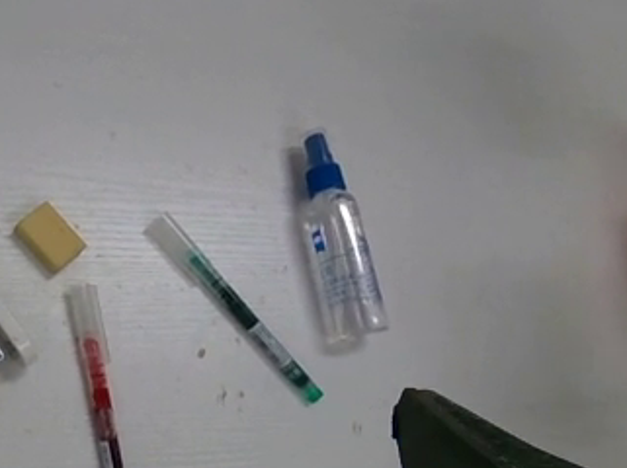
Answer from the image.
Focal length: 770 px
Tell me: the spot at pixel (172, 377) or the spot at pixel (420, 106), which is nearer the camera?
spot at pixel (172, 377)
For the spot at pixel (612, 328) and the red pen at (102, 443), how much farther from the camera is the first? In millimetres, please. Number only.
225
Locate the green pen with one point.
(243, 312)
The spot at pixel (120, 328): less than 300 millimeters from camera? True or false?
false
